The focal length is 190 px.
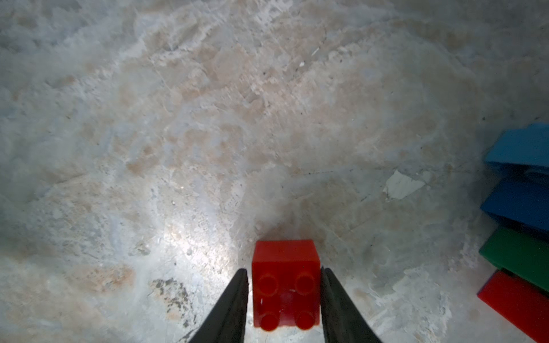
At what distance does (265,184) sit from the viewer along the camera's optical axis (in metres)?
0.10

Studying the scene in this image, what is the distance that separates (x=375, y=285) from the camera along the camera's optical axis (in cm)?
11.1

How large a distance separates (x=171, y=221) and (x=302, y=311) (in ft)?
0.26

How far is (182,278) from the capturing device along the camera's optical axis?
107mm

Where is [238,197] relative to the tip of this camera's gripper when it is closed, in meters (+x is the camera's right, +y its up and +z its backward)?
(-0.021, 0.037, -0.008)

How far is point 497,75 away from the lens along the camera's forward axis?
0.10 metres

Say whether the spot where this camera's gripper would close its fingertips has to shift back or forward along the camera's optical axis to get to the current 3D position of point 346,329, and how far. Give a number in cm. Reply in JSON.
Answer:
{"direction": "back", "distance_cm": 3.3}

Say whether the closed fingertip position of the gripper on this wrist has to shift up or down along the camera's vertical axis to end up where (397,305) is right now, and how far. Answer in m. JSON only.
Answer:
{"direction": "down", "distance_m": 0.023}

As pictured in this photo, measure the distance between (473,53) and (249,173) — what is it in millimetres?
128

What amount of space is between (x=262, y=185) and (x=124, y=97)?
0.265 feet

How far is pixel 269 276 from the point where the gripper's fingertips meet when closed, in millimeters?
15

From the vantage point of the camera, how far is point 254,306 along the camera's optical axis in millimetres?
85

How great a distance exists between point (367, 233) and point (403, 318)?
0.179 feet

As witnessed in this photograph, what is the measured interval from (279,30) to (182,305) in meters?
0.15

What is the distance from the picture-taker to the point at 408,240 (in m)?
0.11

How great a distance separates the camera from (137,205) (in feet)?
0.34

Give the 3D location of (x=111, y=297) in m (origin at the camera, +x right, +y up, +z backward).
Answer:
(-0.093, -0.067, -0.108)

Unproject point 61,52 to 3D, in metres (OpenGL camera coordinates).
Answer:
(-0.105, 0.053, -0.093)

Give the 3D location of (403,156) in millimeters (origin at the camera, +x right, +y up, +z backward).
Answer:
(67, 7, -103)

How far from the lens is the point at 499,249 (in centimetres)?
10.2

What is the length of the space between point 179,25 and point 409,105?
4.76 inches

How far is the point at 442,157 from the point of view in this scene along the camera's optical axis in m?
0.10
